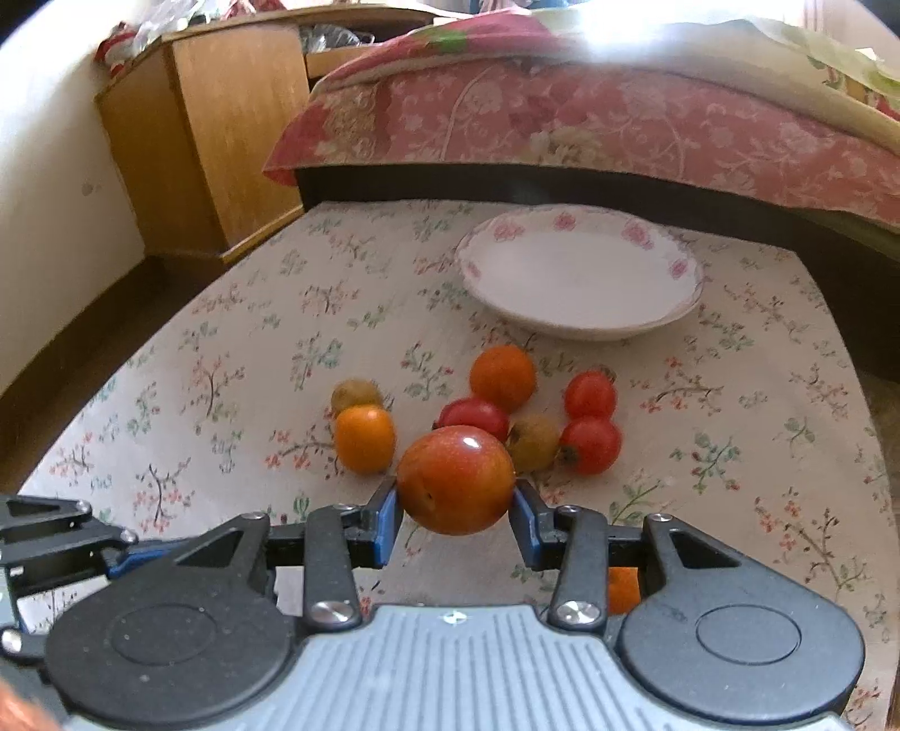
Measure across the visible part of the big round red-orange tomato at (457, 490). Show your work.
Real span ≈ 3.4 cm
Edges: (442, 428), (469, 534)
Apparent span = √((469 - 442)² + (534 - 428)²) = 109 px
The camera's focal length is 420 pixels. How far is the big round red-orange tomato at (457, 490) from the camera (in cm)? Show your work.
Depth = focal length × real span / apparent span = 420 × 3.4 / 109 = 13.1 cm
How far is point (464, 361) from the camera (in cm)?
26.4
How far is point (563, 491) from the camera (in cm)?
19.4
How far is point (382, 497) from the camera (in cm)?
11.8
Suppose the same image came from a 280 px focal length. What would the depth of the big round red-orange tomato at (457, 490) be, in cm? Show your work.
Depth = focal length × real span / apparent span = 280 × 3.4 / 109 = 8.7 cm
